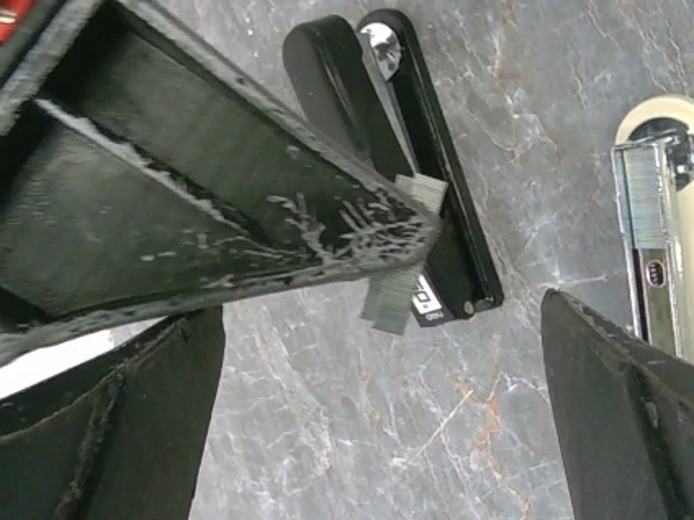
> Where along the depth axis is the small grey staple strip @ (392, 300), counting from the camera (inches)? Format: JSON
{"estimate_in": 5.9}
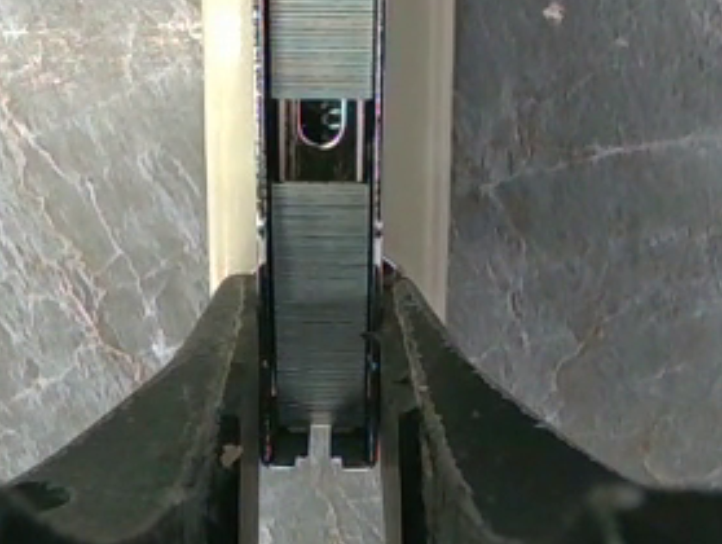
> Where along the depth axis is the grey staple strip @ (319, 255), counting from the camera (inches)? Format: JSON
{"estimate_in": 4.9}
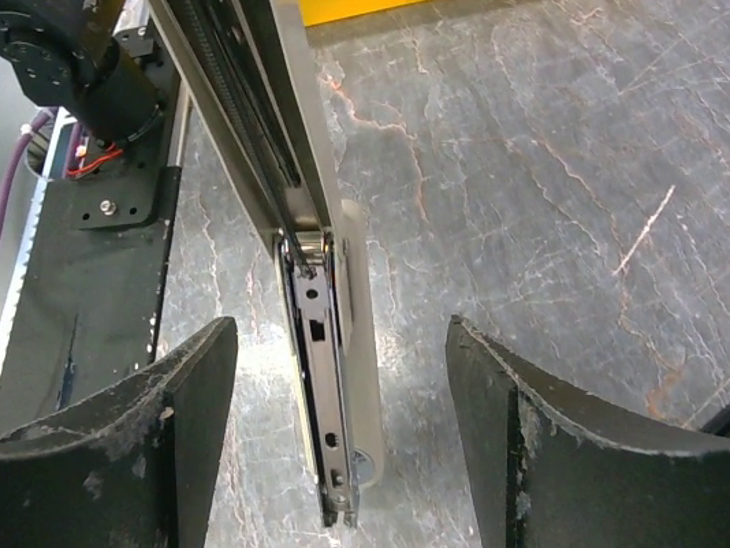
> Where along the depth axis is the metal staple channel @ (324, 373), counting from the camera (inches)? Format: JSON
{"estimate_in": 7.7}
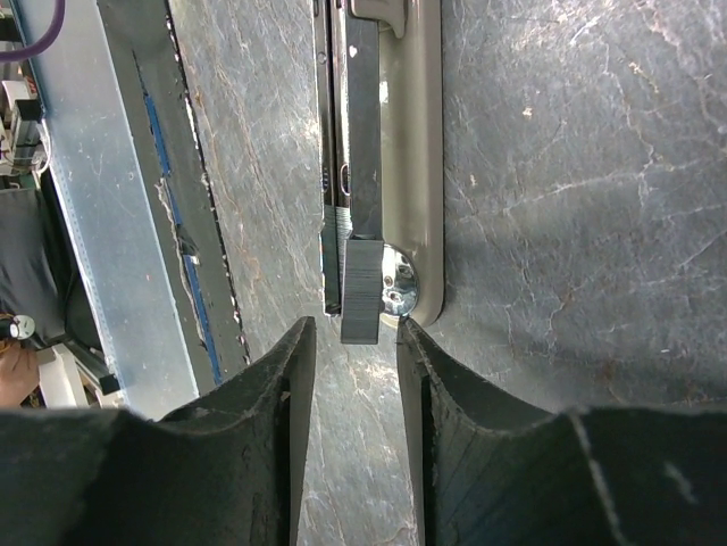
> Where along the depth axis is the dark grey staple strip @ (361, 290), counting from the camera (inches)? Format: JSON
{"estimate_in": 5.7}
